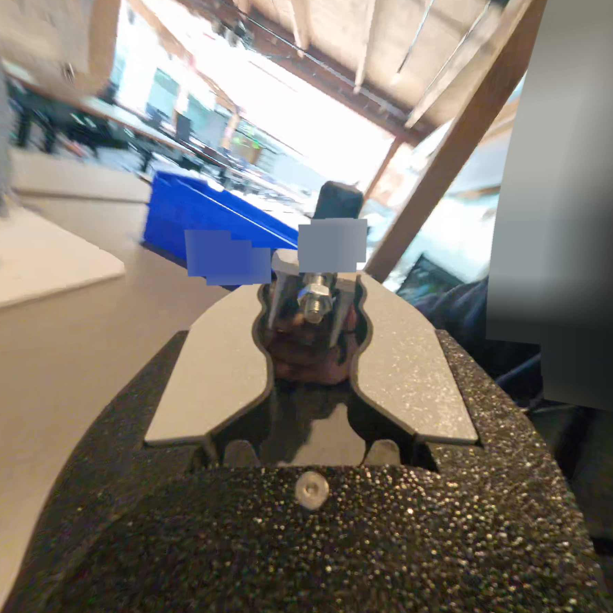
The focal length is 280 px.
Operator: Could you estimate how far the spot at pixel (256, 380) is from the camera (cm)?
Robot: ~7 cm.
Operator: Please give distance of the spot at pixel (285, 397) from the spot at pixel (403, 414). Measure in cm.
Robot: ~22 cm.
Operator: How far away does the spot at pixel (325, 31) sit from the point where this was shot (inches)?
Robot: ~182 in.
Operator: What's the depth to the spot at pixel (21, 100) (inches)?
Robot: ~58 in.
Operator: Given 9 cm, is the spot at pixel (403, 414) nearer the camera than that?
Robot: Yep.
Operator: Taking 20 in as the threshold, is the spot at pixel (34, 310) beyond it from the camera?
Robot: Nope.
